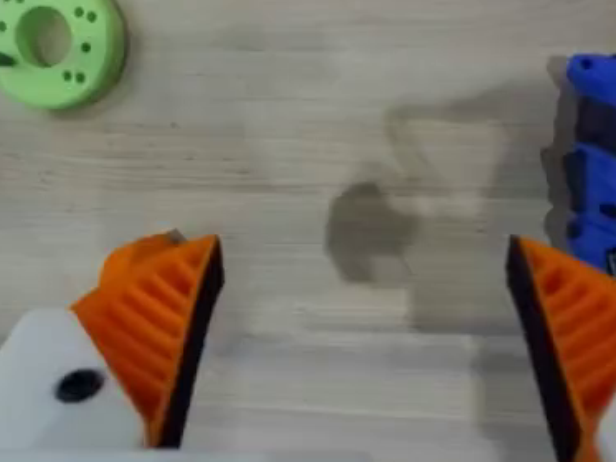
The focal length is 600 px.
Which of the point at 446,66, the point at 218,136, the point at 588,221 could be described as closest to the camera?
the point at 588,221

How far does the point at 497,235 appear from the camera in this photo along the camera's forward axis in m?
0.375

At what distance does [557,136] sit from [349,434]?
240mm

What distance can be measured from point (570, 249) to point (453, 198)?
80 millimetres

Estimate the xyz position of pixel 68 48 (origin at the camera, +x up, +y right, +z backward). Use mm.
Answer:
(118, -154, -403)

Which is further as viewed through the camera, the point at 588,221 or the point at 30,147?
the point at 30,147

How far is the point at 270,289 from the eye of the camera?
408mm

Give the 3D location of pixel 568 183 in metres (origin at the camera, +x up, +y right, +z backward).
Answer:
(0.028, 0.153, -0.342)

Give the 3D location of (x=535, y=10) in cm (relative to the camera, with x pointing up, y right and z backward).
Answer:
(13.4, 13.8, -35.2)

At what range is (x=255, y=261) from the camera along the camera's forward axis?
407mm

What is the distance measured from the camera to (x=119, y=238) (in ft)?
1.387

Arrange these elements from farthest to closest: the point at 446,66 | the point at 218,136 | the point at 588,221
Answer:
the point at 218,136
the point at 446,66
the point at 588,221

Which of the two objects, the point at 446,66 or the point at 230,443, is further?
the point at 230,443

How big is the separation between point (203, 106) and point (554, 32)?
22.4cm

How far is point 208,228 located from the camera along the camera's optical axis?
1.345 feet

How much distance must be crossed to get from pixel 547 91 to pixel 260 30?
7.23 inches

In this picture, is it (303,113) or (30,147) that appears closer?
(303,113)

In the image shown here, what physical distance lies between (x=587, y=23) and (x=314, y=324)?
25.5 cm

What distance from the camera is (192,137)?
403 mm

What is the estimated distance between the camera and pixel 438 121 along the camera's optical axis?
37.2cm

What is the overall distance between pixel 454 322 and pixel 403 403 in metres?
0.066

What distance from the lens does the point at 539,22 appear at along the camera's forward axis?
13.87 inches

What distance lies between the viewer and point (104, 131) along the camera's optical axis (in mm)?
414
